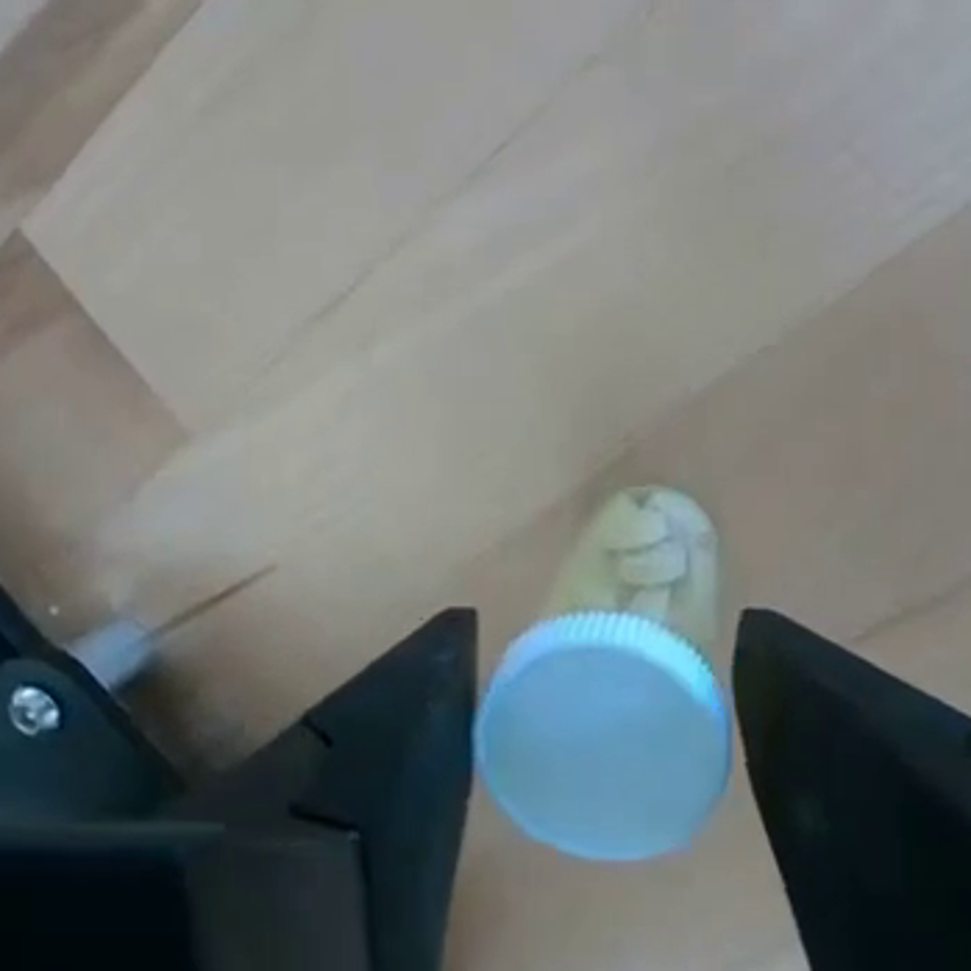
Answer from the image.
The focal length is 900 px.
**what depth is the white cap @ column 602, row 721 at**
Looking through the camera, the white cap @ column 602, row 721 is about 3.4 inches away.

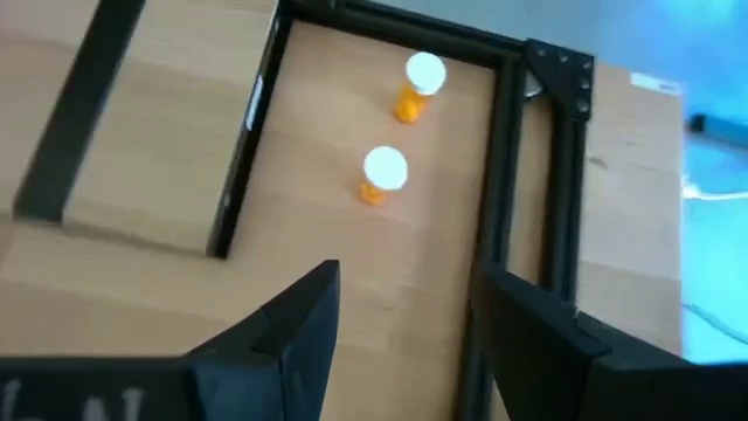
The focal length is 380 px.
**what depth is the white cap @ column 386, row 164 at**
Looking through the camera, the white cap @ column 386, row 164 is about 9.2 inches away.

